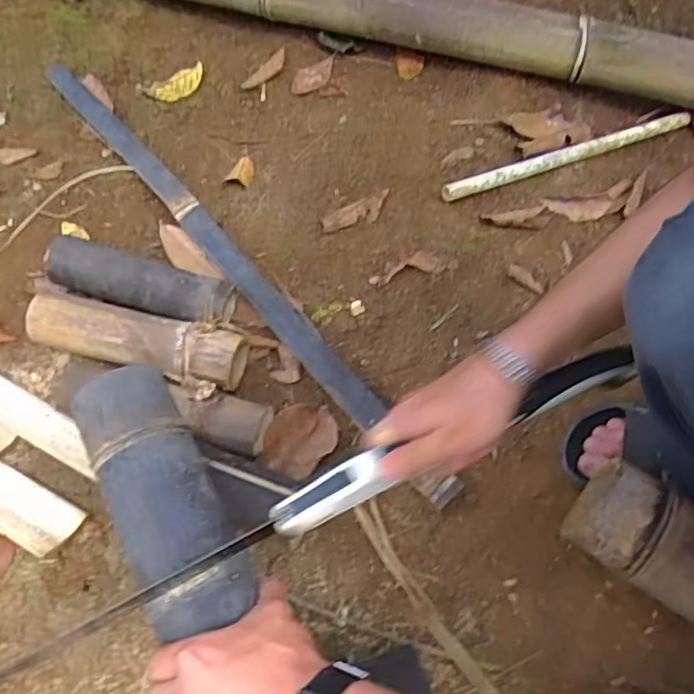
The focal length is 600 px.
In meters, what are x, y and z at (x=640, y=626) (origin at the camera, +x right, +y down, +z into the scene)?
(0.278, 0.264, 0.568)

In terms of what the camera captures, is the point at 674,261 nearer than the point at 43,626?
Yes

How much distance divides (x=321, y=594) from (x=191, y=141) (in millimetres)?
669

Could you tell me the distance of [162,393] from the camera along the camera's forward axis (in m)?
0.521

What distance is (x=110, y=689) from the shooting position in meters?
0.553

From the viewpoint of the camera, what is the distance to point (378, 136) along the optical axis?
886 millimetres

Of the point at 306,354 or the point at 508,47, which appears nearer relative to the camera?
the point at 306,354

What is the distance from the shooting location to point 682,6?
1.057 metres

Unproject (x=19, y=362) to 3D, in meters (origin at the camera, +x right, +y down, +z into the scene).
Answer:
(-0.398, 0.019, 0.729)

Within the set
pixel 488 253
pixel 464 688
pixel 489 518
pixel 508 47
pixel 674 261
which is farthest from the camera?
pixel 508 47

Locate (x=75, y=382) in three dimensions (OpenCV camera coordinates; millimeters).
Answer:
(-300, 40, 665)

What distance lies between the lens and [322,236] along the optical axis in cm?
81.4

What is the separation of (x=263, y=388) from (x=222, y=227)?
0.830 ft

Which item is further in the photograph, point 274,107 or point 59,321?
point 274,107

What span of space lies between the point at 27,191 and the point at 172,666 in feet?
2.374

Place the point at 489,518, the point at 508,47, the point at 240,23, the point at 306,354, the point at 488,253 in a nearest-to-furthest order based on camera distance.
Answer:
the point at 489,518, the point at 306,354, the point at 488,253, the point at 508,47, the point at 240,23

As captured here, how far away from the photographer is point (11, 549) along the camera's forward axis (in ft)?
1.971

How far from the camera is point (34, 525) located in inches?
23.59

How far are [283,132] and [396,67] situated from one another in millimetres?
217

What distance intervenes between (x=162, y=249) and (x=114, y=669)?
1.646ft

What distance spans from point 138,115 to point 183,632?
0.778 meters

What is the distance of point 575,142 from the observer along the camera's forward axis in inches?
34.43

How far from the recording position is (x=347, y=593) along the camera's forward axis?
0.600m
